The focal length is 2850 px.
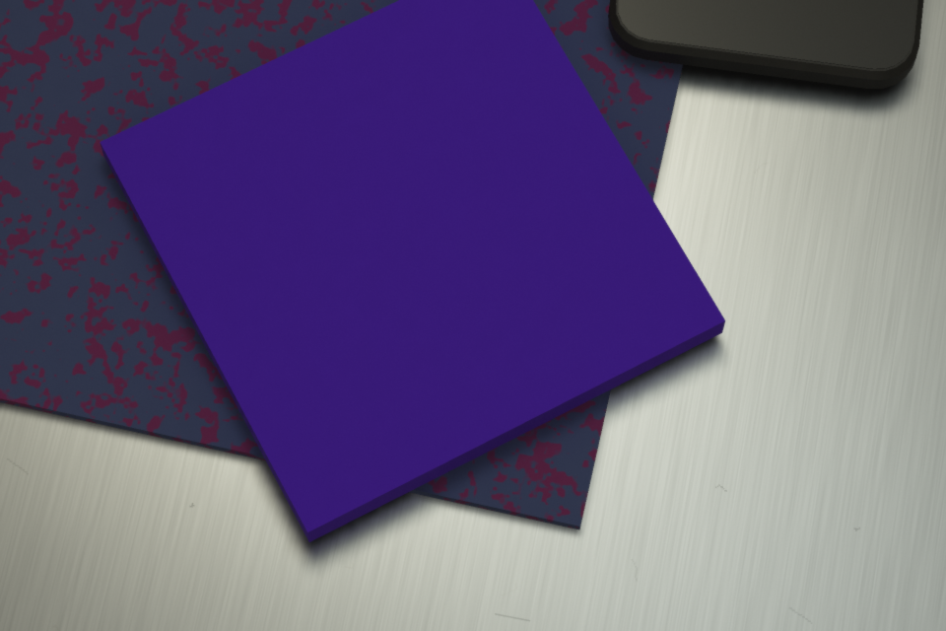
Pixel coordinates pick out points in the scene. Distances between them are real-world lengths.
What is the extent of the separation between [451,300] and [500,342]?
0.015 meters

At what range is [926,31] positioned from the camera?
67.4 cm

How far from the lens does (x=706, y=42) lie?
26.00 inches

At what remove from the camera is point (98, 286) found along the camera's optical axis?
647mm

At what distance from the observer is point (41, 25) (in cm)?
67.0

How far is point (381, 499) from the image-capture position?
0.625 m

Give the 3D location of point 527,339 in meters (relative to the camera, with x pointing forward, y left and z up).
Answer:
(0.635, -0.012, -0.005)

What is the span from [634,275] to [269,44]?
0.341 feet

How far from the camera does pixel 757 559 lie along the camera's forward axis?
2.063ft

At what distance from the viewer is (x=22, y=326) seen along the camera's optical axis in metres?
0.643

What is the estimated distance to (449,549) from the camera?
629 mm

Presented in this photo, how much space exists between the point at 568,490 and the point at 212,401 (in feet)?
0.269

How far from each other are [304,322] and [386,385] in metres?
0.024

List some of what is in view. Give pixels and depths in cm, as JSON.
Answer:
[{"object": "tile", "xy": [408, 247], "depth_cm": 64.2}]

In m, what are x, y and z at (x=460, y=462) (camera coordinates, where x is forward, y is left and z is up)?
(0.631, 0.003, -0.033)

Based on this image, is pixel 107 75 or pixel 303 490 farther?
pixel 107 75
